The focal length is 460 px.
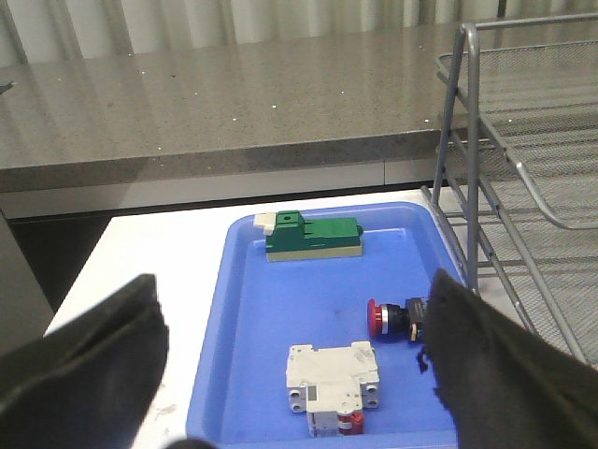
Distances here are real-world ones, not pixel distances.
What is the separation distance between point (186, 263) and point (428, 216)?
12.31 inches

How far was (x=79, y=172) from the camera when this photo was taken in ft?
2.20

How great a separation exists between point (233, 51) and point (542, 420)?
3.785 feet

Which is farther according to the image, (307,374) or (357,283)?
(357,283)

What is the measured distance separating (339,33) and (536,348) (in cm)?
121.4

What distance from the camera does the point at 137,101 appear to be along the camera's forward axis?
2.849 feet

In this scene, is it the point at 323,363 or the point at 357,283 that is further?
the point at 357,283

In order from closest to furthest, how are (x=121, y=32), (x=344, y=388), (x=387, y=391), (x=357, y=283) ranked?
(x=344, y=388) < (x=387, y=391) < (x=357, y=283) < (x=121, y=32)

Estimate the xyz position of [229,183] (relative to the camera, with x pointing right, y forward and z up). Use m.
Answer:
(-0.105, 0.686, 0.030)

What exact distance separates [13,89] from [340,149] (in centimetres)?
80.9

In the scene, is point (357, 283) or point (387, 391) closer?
point (387, 391)

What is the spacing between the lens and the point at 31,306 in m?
0.74

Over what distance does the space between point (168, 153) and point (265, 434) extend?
41.0 centimetres

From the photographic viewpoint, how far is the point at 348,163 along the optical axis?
0.66 metres

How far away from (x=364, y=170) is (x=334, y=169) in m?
0.04

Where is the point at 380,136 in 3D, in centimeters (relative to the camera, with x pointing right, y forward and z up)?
(11.3, 63.7, 9.4)

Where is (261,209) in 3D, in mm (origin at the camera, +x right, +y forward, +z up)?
(-58, 684, -8)

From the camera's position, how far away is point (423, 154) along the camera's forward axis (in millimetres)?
653

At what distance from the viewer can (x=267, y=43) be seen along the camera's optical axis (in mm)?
1172

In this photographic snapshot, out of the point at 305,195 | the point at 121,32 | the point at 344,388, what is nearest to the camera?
the point at 344,388

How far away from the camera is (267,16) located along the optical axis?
46.41 inches

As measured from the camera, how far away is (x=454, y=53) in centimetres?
45.4

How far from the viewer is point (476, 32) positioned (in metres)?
0.40
